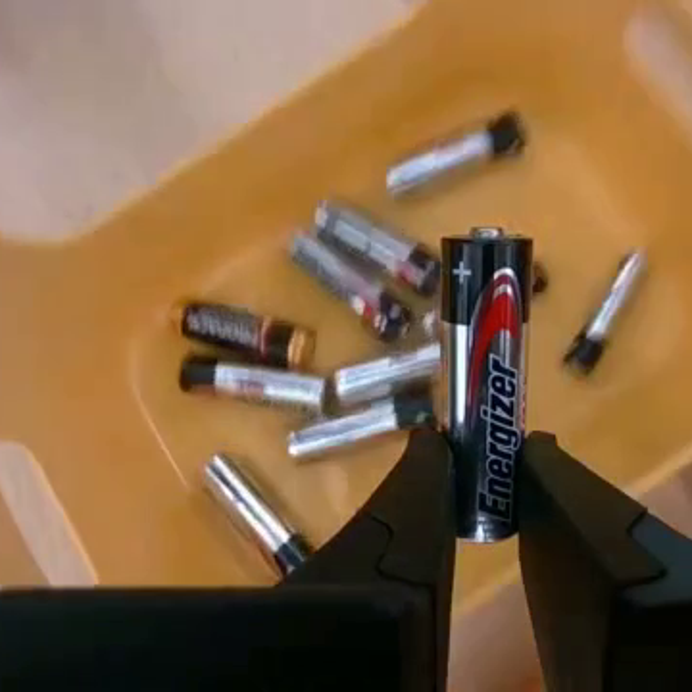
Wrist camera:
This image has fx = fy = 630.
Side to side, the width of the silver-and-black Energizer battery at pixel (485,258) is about 12 millimeters.
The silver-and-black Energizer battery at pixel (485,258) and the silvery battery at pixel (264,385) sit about 127 millimeters from each other.
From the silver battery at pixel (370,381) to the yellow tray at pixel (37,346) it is 97 millimeters.
